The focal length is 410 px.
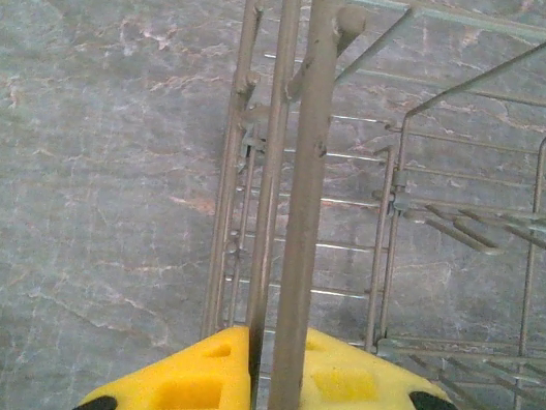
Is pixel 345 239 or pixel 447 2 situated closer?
pixel 345 239

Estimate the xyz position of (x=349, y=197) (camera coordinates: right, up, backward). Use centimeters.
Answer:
(5.8, 0.6, -31.4)

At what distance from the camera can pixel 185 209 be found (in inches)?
11.61

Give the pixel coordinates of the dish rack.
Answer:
(304,155)

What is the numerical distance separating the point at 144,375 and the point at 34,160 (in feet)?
0.859

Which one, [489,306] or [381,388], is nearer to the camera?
[381,388]

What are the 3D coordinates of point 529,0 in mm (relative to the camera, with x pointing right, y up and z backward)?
(222, 176, -347)

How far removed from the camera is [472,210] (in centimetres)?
33.0

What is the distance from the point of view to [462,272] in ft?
1.073

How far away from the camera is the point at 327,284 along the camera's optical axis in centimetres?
30.9

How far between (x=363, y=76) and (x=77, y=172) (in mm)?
227

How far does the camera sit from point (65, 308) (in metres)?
0.280

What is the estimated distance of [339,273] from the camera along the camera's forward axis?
0.311 metres

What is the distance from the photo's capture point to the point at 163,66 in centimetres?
29.6

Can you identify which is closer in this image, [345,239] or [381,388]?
[381,388]

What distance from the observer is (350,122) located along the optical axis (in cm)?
31.7

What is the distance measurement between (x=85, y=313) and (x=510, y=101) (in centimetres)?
37.2

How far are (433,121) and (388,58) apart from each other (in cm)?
6.3
